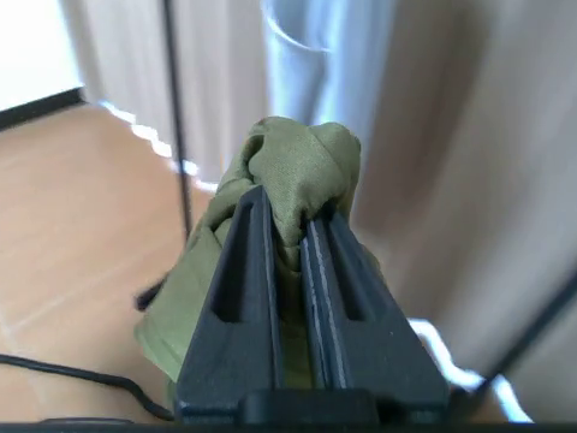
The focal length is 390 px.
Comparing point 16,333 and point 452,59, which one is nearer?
point 452,59

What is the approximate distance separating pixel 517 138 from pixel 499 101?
0.226 ft

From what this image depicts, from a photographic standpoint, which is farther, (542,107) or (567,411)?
(567,411)

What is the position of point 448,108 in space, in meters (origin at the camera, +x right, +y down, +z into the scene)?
(0.284, -0.191, 0.715)

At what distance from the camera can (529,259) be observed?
30.70 inches

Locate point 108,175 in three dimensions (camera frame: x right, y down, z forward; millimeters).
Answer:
(-681, -157, 1420)

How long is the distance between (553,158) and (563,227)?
0.134 meters

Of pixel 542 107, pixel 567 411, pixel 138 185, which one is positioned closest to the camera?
pixel 542 107

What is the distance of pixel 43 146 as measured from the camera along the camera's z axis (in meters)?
1.536

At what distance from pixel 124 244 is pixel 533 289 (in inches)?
42.13

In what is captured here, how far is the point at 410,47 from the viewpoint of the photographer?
0.694 meters

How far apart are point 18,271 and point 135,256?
0.348m

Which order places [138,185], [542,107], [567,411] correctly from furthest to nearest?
[138,185], [567,411], [542,107]

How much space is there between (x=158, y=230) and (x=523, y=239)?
98.1cm

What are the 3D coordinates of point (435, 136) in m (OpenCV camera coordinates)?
(0.277, -0.151, 0.758)

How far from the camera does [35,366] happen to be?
0.893 meters

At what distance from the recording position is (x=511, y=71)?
0.638 meters

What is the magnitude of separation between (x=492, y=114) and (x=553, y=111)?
0.089m

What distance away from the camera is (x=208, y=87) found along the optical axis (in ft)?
3.476

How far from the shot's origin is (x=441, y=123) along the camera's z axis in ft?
2.421

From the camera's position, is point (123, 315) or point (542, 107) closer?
point (542, 107)

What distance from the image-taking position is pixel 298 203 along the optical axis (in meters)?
0.114

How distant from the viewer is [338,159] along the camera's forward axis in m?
0.124
